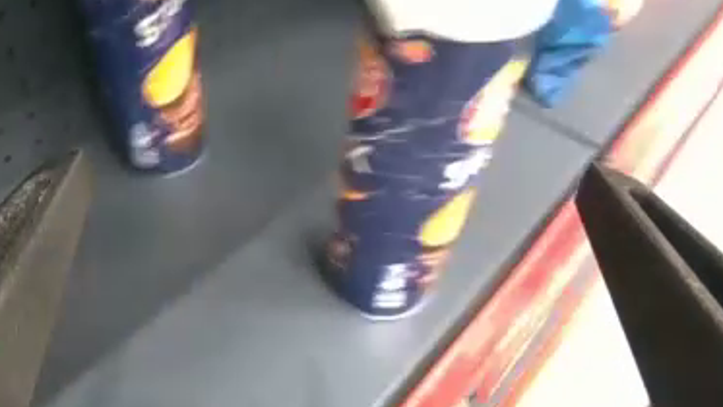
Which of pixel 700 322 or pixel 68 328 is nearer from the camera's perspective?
pixel 700 322

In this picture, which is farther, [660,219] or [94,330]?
[94,330]

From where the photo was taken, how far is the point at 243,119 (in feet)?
1.633

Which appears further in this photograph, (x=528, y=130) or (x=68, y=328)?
(x=528, y=130)

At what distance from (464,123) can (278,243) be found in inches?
6.78

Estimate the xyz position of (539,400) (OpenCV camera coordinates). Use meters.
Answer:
(0.371, 0.414, 1.382)

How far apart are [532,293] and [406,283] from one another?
0.377 feet

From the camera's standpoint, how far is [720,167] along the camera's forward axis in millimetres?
1870

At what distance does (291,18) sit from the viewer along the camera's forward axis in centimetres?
59.6

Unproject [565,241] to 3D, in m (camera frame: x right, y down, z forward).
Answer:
(0.143, 0.027, 0.474)

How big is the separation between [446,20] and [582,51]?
344mm

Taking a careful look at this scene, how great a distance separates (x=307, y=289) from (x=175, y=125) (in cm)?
14.5

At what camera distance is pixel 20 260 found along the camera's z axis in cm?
8.8

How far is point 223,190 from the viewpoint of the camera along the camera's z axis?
44.3cm

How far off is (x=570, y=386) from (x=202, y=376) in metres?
1.237

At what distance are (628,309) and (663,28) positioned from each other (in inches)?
25.20

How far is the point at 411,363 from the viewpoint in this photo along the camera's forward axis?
0.375m

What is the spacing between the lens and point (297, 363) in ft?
1.189

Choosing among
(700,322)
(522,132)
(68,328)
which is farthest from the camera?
(522,132)

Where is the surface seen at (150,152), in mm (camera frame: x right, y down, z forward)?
(-148, -36, 433)

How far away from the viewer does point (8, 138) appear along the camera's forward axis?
418 millimetres

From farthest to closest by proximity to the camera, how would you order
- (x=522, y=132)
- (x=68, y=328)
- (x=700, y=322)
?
(x=522, y=132) > (x=68, y=328) > (x=700, y=322)

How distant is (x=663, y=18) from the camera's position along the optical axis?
68.4 centimetres
